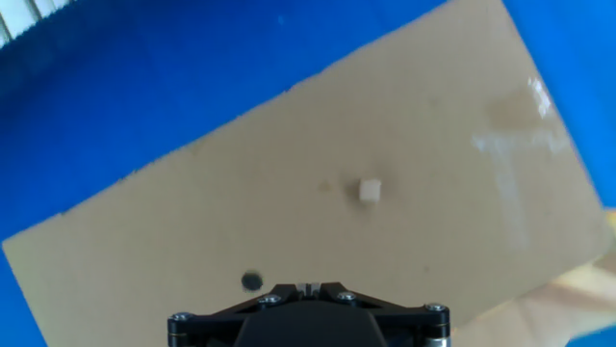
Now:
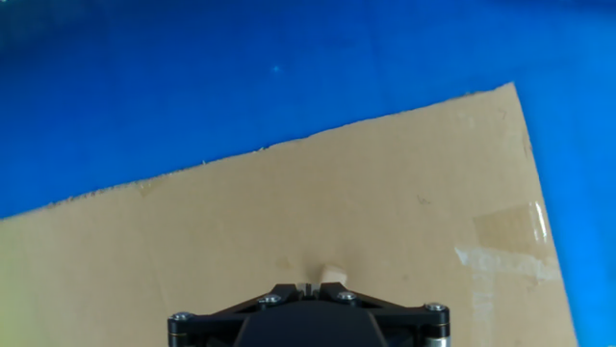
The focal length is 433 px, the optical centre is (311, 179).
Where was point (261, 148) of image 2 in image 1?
[284, 91]
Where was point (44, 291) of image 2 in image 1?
[130, 255]
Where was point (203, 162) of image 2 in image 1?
[238, 115]
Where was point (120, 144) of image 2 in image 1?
[166, 116]
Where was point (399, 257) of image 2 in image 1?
[424, 157]
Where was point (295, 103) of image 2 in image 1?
[303, 46]
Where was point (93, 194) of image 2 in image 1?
[153, 162]
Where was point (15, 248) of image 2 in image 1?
[98, 223]
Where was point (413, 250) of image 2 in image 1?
[434, 147]
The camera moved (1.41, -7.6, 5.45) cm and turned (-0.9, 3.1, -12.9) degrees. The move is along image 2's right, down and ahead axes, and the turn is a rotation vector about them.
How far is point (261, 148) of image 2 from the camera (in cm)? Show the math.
Same point in image 1: (284, 91)
Lens distortion: small
Corrected for the turn = (284, 91) rotated by (0.9, -3.1, 12.9) degrees = (282, 77)
Disparity in y = 77 − 148 = -71 px
Pixels from centre = 77 − 179 = -102 px
Depth = (focal length × move down − pixels from centre × move ahead) / disparity = (433 × (-7.6) − (-102) × 5.45) / (-71) = (-3290.8 − (-555.9)) / (-71) = -2734.9 / (-71) = 38.5 cm
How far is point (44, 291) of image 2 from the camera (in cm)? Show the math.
Same point in image 1: (130, 255)
Lens distortion: small
Corrected for the turn = (130, 255) rotated by (0.9, -3.1, 12.9) degrees = (90, 204)
Disparity in y = 204 − 291 = -87 px
Pixels from centre = 204 − 179 = 25 px
Depth = (focal length × move down − pixels from centre × move ahead) / disparity = (433 × (-7.6) − 25 × 5.45) / (-87) = (-3290.8 − 136.25) / (-87) = -3427.05 / (-87) = 39.4 cm
